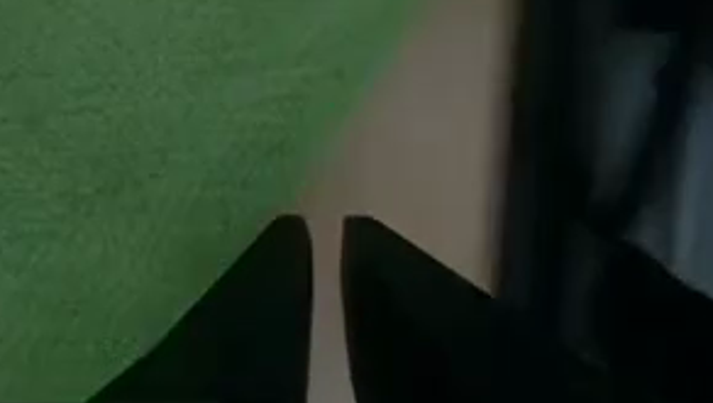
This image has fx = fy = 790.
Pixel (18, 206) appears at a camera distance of 11.3 centimetres.
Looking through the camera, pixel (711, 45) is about 14.5 centimetres away.
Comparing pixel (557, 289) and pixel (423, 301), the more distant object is pixel (557, 289).
